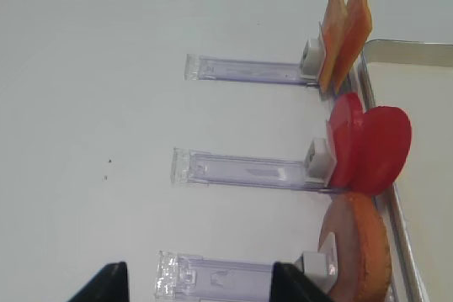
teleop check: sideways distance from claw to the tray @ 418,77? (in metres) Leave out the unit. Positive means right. 0.217
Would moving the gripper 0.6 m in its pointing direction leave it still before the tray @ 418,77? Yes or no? no
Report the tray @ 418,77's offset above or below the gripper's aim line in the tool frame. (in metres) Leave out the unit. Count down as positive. -0.018
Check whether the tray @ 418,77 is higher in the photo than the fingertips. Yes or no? yes
